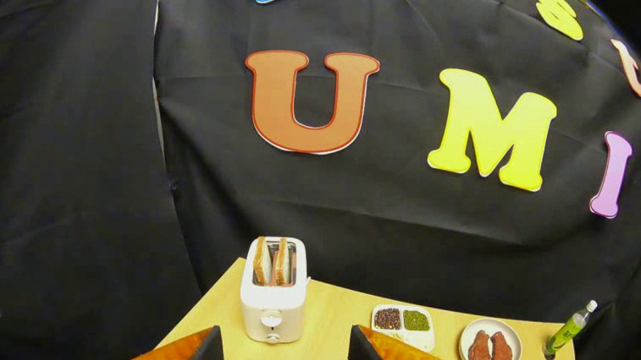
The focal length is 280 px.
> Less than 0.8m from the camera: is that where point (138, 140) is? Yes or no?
yes
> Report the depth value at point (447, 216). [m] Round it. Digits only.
0.61
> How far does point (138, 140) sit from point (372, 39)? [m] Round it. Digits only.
0.64
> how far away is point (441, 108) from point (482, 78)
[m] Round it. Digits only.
0.14
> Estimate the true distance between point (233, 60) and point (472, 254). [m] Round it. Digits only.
0.83
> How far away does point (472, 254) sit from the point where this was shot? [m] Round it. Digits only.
0.61
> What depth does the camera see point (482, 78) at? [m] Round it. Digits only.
0.49
